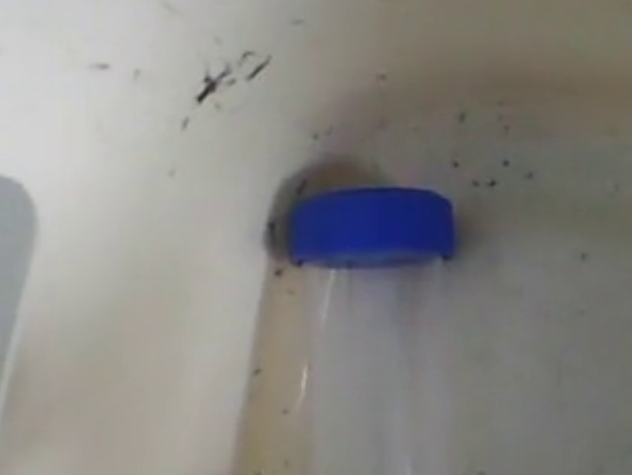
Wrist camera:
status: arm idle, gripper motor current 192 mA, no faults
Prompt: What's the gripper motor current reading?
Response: The gripper motor current is 192 mA.

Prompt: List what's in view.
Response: Clear tube, blue cap, pale surface, dark specks, grey shape at left edge

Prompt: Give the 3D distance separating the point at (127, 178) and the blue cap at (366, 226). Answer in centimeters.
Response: About 5.5 centimeters

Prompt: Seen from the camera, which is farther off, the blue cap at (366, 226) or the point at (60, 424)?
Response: The blue cap at (366, 226)

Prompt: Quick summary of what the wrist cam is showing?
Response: A clear tube with a blue cap lies on a pale, off-white surface scattered with dark specks and scuff marks.

